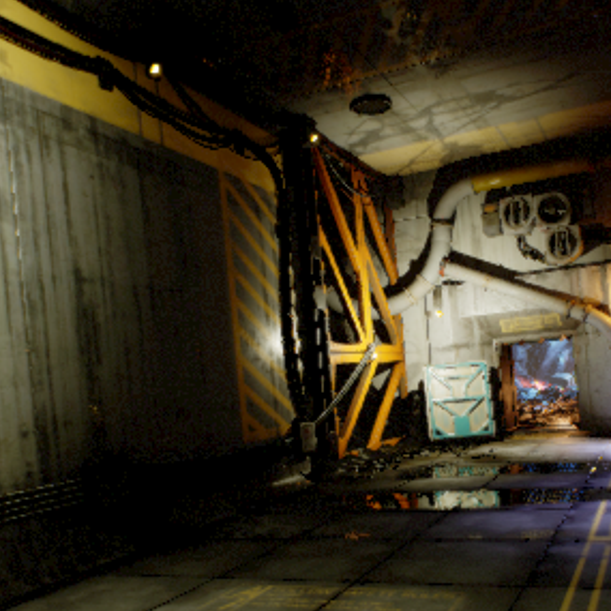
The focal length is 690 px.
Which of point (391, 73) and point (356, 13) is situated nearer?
point (356, 13)

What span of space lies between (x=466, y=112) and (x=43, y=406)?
10.5 meters

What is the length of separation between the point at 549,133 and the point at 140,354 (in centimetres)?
1141

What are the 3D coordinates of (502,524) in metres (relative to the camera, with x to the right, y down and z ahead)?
(2.27, 2.52, 7.40)

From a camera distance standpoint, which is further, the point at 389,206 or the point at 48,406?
the point at 389,206

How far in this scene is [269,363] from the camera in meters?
12.1

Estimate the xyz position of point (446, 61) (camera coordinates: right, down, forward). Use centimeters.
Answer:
(252, -414, 1229)

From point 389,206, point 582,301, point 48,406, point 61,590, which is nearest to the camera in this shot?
point 61,590

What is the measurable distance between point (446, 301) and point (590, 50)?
23.0 feet

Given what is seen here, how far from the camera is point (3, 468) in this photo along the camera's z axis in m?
7.28

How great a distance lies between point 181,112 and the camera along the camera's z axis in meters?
10.9

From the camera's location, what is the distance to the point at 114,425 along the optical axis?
872cm

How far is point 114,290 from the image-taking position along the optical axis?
912 centimetres

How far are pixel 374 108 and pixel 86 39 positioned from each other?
6180 millimetres

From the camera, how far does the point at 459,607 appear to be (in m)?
4.83

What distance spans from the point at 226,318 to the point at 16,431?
4245 mm

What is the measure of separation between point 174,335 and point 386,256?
30.1 feet

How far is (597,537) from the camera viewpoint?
20.9ft

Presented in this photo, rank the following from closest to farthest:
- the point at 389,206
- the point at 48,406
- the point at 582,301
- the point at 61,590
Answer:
the point at 61,590
the point at 48,406
the point at 582,301
the point at 389,206

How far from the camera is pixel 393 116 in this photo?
14.7 metres

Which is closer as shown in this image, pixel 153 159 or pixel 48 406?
pixel 48 406

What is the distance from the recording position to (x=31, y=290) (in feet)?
26.3

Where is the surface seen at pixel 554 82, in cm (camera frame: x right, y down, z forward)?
(483, -420, 1334)
